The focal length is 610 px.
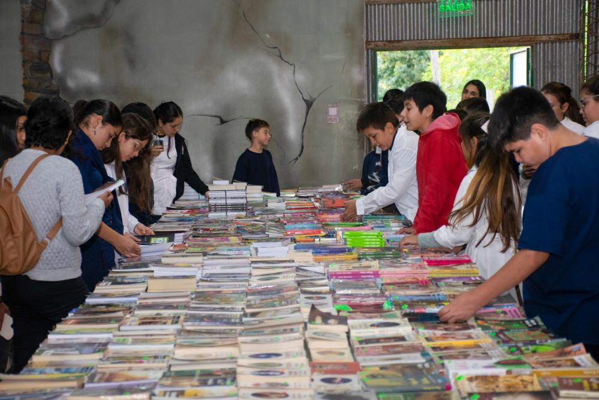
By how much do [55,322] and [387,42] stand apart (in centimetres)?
602

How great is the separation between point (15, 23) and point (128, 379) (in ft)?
23.7

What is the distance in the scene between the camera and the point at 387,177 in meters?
4.93

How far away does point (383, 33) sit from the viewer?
7605mm

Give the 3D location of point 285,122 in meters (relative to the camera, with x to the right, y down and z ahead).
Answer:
(-0.18, -1.00, 7.85)

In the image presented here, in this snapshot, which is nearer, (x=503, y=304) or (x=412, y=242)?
(x=503, y=304)

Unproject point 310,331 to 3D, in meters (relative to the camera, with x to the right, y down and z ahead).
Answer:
(0.03, 0.40, 1.87)

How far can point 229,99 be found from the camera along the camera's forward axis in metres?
7.87

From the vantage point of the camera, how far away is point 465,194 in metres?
2.65

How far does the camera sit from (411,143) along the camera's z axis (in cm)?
403

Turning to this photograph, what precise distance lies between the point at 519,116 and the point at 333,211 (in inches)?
105

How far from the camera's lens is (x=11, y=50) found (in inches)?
298

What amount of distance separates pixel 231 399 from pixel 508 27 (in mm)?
7021

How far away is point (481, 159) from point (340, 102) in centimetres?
513

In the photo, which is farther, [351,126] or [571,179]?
[351,126]

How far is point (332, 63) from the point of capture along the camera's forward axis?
776cm

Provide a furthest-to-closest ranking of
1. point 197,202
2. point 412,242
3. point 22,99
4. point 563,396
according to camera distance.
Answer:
point 22,99 → point 197,202 → point 412,242 → point 563,396

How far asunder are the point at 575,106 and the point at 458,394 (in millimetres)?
3725

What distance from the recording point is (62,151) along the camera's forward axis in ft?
8.77

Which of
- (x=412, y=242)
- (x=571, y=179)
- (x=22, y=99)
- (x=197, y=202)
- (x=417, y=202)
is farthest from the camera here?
(x=22, y=99)

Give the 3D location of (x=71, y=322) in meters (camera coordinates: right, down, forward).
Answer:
(-0.76, 0.41, 2.04)

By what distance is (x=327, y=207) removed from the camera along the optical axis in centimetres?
473

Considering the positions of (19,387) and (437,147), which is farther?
(437,147)
